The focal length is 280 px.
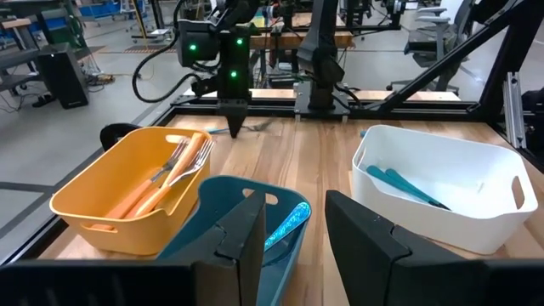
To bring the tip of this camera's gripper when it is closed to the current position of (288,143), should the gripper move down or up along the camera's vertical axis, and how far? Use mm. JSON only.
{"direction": "up", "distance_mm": 44}

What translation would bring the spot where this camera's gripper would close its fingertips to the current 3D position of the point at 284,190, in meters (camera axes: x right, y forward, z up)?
(0.002, 0.217, -0.023)

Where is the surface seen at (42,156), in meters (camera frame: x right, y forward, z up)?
(-1.835, 2.156, -0.013)

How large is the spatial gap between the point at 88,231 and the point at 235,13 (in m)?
0.385

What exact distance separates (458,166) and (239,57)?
0.400 meters

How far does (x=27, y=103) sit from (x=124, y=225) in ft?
12.861

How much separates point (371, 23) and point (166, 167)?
1.934 metres

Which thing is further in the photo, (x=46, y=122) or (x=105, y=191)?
(x=46, y=122)

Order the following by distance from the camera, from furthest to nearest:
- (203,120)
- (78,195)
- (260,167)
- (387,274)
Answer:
(203,120)
(260,167)
(78,195)
(387,274)

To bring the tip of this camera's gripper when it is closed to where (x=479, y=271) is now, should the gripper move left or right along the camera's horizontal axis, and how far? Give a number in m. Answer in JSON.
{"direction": "right", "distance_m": 0.019}

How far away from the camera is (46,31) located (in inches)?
131.08

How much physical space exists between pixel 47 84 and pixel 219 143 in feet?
10.650

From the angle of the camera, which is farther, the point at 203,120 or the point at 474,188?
the point at 203,120

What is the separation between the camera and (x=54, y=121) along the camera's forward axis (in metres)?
2.685

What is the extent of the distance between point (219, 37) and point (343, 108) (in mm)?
320

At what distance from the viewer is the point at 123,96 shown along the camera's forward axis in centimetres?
314.0

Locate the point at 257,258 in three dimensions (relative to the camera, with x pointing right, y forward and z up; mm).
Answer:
(-5, 82, -31)

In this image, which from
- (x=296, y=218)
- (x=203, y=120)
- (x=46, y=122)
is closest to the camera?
(x=296, y=218)

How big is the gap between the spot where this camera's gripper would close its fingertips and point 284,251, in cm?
20.4

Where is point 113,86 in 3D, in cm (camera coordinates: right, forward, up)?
(-202.4, 345.1, 87.1)

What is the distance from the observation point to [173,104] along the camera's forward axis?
2.300 feet

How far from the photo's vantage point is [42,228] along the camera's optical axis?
375 millimetres

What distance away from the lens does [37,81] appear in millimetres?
3370

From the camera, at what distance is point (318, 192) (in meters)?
0.438

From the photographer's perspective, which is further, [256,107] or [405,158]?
[256,107]

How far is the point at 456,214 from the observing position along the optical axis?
30.0cm

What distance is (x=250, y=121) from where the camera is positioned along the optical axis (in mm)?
657
